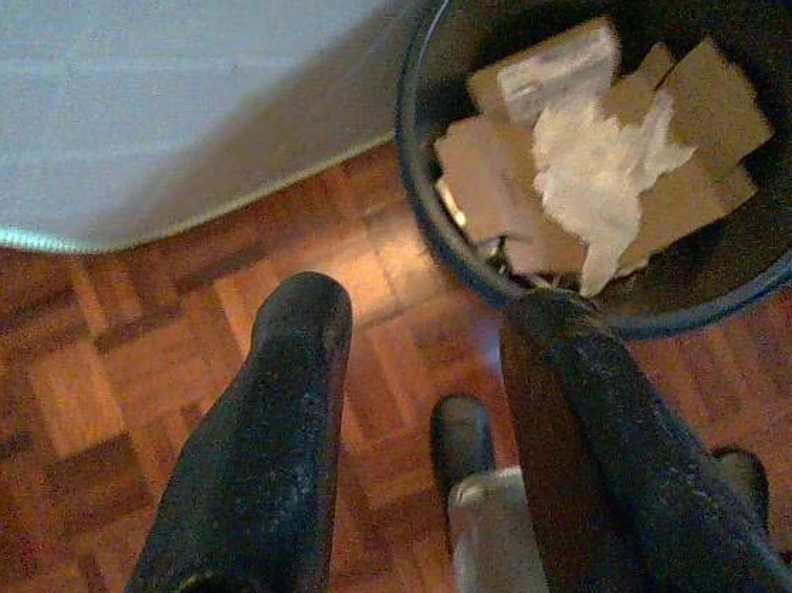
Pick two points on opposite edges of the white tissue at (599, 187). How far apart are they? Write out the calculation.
Actual size ~ 12.5 cm
Endpoints: (546, 211), (690, 148)
Size in the image = sqrt((690 - 546)**2 + (211 - 148)**2) = 157 px
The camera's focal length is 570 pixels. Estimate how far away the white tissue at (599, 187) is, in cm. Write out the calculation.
Distance = focal length * actual size / size in the image = 570 * 12.5 / 157 = 45.4 cm
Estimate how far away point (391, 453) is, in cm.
64.5
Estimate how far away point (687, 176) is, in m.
0.455
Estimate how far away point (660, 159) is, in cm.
46.3
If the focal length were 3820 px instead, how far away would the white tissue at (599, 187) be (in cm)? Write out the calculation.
Distance = focal length * actual size / size in the image = 3820 * 12.5 / 157 = 304.1 cm
